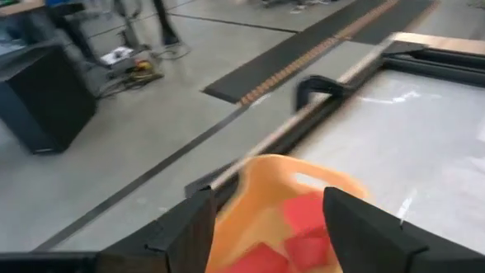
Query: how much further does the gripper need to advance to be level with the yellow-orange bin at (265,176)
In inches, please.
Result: The approach-axis offset between the TCP and the yellow-orange bin at (265,176) is 5.2 in.
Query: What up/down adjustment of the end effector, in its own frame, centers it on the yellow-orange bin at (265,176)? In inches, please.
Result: The TCP, moving up or down in the gripper frame to center on the yellow-orange bin at (265,176), needs to go 2.1 in down.
